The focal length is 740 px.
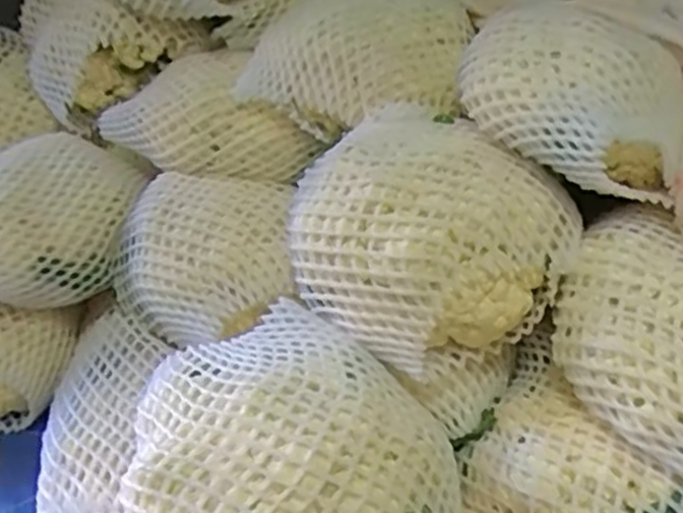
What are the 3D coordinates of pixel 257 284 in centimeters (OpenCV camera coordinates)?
(-7.2, 2.4, 64.0)

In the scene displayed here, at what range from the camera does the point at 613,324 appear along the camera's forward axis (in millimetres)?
486

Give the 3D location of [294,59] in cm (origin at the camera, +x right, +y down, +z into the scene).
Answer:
(-4.3, -17.7, 67.0)

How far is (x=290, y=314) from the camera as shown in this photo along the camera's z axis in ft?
1.884

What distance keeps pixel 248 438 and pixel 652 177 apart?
0.344 metres

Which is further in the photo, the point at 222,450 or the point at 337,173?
the point at 337,173

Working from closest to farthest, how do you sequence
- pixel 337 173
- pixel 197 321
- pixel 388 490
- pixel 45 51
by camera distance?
pixel 388 490 < pixel 337 173 < pixel 197 321 < pixel 45 51

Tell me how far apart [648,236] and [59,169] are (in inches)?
21.06

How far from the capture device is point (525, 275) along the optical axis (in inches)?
21.23

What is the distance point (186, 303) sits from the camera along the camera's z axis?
2.098 ft

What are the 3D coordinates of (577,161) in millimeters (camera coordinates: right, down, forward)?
(158, -64, 500)

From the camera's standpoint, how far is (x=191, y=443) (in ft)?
1.501

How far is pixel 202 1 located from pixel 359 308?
398mm

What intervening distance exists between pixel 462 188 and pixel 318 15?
24.2cm

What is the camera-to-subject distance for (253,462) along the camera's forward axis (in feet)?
1.462

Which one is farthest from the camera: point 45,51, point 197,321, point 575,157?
point 45,51

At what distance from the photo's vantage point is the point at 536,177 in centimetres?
55.9

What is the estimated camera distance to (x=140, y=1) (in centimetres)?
75.4

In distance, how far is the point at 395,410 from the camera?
1.634ft

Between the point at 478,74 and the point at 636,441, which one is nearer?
the point at 636,441

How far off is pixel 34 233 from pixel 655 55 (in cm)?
54.3

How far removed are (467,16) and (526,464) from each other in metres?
0.415

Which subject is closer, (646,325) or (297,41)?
(646,325)
